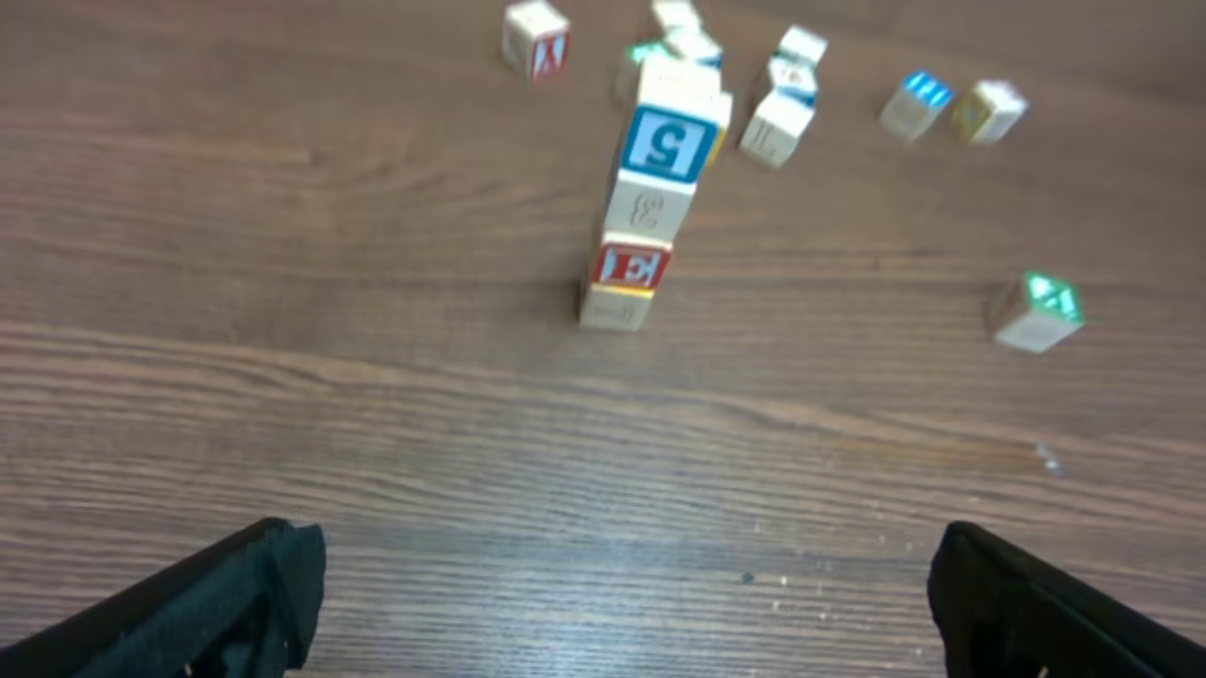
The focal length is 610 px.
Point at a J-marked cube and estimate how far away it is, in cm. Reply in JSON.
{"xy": [1037, 313], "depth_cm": 33.0}
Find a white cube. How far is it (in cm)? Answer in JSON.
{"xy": [781, 119], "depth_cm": 37.2}
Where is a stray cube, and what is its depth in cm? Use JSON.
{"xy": [914, 106], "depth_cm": 42.6}
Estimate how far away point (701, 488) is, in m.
0.263
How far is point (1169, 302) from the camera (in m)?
0.403
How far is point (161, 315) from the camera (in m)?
0.254
